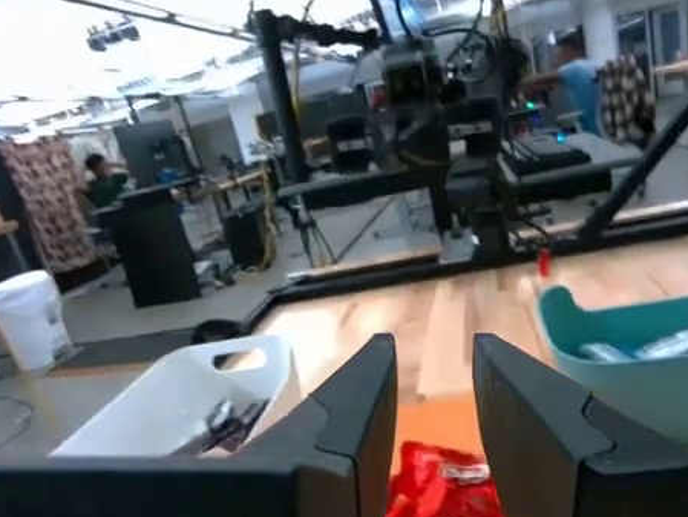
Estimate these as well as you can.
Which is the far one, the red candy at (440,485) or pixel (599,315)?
pixel (599,315)
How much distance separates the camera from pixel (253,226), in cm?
490.2 cm
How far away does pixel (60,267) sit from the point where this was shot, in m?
5.427 m
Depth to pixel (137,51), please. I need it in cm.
497.4 cm
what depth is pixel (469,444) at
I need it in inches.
12.7 in
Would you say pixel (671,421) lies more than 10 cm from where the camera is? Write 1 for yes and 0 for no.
1
